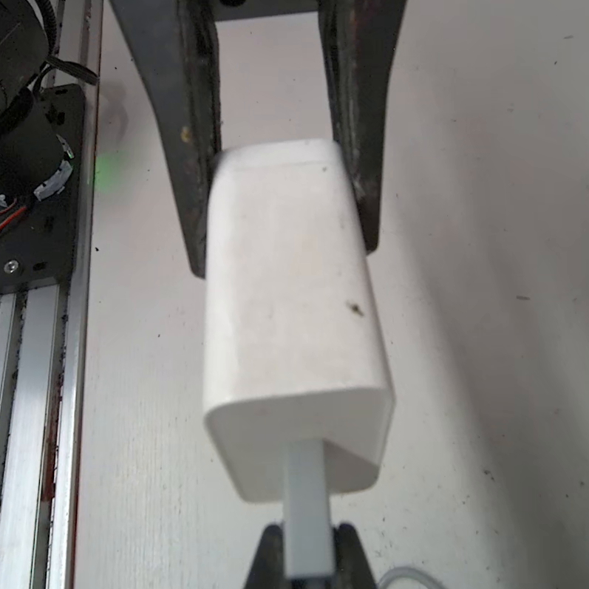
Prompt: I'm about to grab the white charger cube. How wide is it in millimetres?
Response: 29 millimeters.

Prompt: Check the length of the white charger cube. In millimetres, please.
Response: 56 millimeters.

